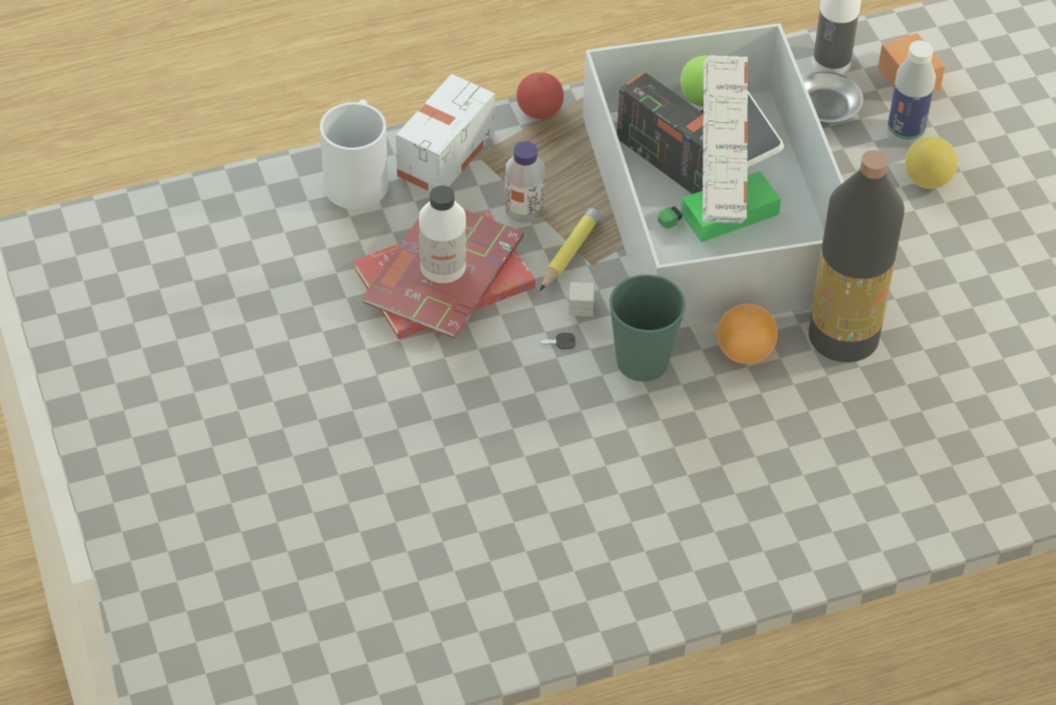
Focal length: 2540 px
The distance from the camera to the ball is 3.2 meters.
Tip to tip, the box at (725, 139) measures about 0.2 meters.
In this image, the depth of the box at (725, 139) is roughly 3.1 meters.
